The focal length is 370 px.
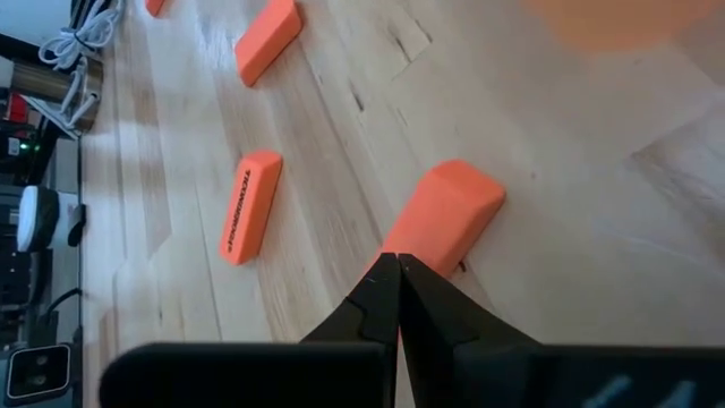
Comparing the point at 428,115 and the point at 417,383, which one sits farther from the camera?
the point at 428,115

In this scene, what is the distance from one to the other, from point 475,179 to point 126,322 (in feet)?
1.079

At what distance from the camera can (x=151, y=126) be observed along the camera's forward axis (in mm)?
313

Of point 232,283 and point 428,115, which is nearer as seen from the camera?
point 428,115

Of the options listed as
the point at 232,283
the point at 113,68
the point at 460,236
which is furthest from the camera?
the point at 113,68

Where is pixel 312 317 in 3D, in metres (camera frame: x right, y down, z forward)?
(-0.021, 0.047, 0.153)

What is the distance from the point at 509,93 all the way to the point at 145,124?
0.323 m

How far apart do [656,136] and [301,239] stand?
0.414 feet

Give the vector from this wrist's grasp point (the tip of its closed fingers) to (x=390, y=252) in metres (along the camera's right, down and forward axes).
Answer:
(-0.002, -0.004, 0.006)

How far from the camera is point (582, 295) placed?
0.288 feet

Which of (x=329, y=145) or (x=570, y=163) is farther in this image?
(x=329, y=145)

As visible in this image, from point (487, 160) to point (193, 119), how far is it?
0.217m

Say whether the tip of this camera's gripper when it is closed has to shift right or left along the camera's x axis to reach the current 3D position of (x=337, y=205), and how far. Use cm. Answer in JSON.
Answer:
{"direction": "left", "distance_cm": 2.1}

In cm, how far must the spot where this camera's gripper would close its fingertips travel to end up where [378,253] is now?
1.4

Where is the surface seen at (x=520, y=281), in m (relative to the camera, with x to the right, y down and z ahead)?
(0.042, 0.020, 0.098)

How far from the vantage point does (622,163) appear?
3.33 inches

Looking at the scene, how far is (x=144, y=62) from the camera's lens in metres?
0.341

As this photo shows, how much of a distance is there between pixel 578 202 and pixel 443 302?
45 millimetres

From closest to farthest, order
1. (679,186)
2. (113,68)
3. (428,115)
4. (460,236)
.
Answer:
(679,186)
(460,236)
(428,115)
(113,68)

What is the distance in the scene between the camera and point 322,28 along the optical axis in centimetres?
16.5

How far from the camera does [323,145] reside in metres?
0.158

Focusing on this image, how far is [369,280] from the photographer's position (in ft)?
0.278

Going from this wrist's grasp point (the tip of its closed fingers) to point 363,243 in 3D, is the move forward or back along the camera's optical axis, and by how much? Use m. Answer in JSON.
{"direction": "forward", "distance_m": 0.028}

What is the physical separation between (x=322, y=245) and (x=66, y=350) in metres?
0.374

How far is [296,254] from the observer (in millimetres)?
164

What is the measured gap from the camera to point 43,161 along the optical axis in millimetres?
651

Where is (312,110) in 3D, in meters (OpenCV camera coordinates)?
(-0.023, -0.043, 0.165)
